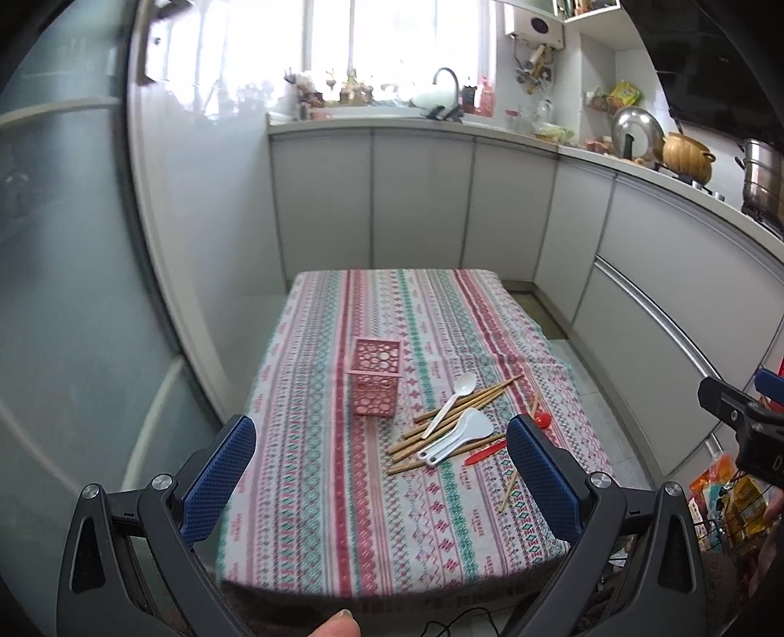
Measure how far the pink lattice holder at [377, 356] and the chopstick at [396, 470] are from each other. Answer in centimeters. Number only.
17.9

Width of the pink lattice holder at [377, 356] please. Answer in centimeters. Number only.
6.5

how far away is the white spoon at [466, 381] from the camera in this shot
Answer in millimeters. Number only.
514

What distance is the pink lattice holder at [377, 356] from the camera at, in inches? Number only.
18.8

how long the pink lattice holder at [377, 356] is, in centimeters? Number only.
12.2

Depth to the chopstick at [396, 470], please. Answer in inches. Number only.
15.3

